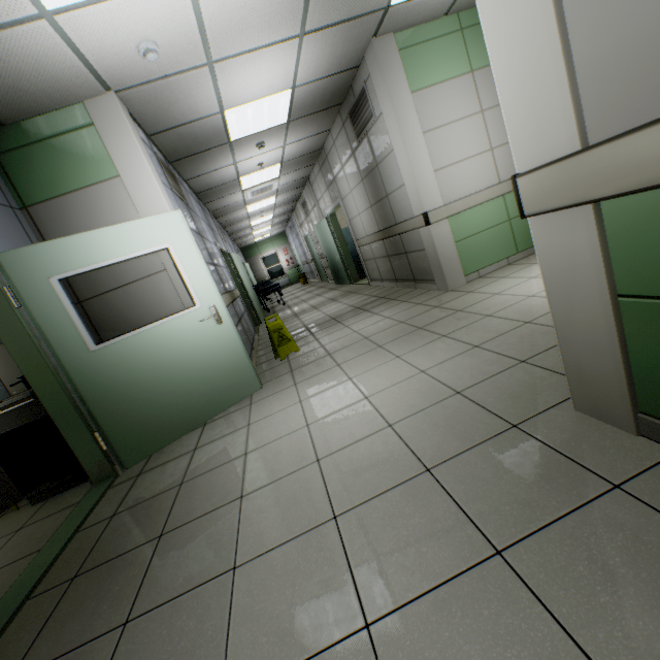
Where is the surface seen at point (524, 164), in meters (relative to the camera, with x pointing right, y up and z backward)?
(0.78, 0.67, -1.33)

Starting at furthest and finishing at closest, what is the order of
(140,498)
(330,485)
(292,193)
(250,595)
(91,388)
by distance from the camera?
(292,193) → (91,388) → (140,498) → (330,485) → (250,595)

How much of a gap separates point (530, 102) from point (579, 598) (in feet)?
5.27

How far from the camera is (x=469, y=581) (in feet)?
3.54

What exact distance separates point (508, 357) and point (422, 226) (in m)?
2.83

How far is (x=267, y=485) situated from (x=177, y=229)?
101 inches

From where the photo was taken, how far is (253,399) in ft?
11.6

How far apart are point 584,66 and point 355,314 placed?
15.5 ft

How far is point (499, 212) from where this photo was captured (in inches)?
186

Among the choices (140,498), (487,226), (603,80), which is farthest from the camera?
(487,226)

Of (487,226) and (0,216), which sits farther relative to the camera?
(487,226)

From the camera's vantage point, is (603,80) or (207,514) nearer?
(603,80)

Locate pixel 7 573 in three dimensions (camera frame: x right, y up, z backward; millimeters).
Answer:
(-2104, -1592, -2154)

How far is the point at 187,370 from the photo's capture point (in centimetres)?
326

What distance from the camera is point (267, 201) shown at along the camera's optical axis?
34.6ft

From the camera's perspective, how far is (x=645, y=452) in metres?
1.27

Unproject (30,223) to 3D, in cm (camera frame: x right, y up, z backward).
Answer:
(-294, 105, -324)

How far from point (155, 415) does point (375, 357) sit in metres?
2.18

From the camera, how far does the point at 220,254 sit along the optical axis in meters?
6.96

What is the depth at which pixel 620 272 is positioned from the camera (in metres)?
1.17

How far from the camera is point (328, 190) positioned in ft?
27.3

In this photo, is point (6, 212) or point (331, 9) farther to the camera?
point (331, 9)

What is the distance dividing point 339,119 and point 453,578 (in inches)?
262
